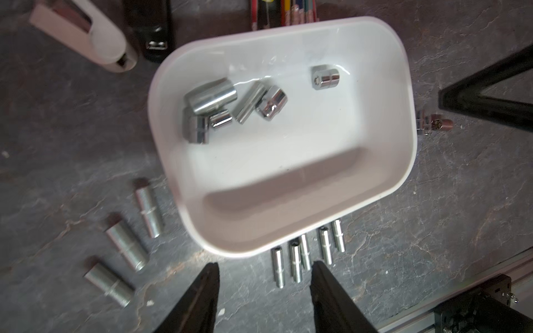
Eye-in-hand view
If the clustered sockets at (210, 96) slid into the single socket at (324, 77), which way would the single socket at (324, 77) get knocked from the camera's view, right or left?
right
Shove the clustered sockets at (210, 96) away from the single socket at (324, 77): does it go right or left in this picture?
left
